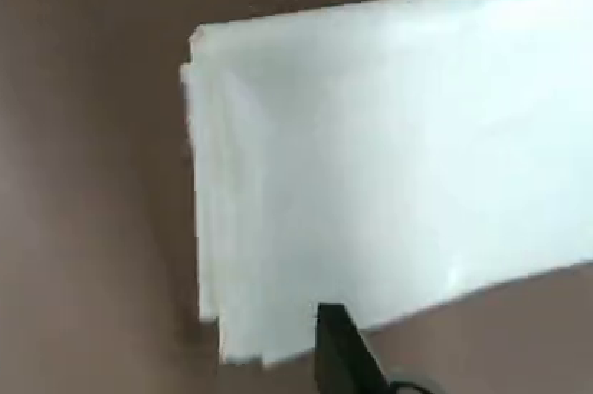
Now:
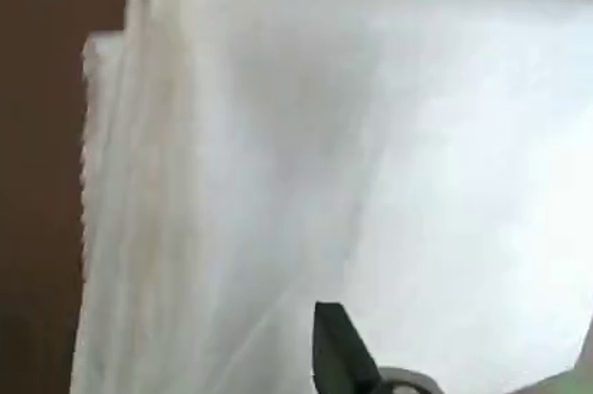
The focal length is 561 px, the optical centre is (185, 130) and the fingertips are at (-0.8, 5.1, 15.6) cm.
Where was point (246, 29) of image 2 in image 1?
[259, 63]
